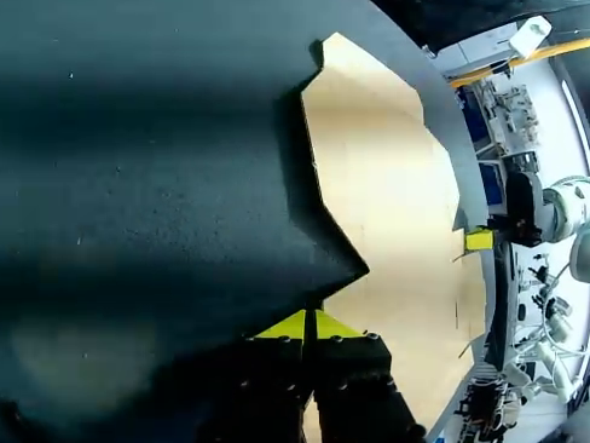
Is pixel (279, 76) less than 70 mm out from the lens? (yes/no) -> No.
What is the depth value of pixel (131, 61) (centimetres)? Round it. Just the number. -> 8
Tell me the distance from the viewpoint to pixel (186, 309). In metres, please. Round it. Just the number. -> 0.08
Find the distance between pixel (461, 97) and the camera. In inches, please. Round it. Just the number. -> 125
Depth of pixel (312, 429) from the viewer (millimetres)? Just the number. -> 97
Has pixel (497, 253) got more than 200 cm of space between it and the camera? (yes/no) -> No.
